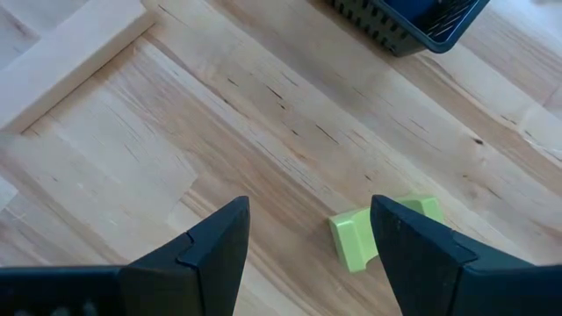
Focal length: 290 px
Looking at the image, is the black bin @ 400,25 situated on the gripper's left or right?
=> right
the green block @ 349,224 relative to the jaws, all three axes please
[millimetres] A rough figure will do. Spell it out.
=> twenty-seven millimetres to the right, thirty-seven millimetres down, forty-five millimetres forward
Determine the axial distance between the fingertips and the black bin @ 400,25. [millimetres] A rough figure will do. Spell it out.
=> sixty-eight millimetres
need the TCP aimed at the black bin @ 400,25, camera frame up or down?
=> up
